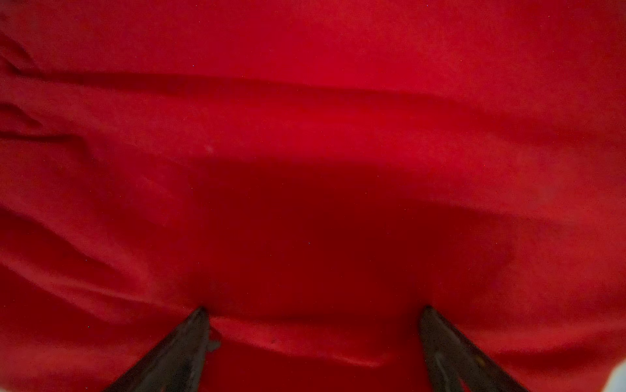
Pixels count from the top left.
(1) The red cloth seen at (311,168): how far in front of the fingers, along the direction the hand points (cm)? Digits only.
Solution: 1.5
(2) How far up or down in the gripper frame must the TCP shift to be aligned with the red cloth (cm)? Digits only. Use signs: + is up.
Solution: +5.8
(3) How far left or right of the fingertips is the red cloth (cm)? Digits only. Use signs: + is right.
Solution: +0.1
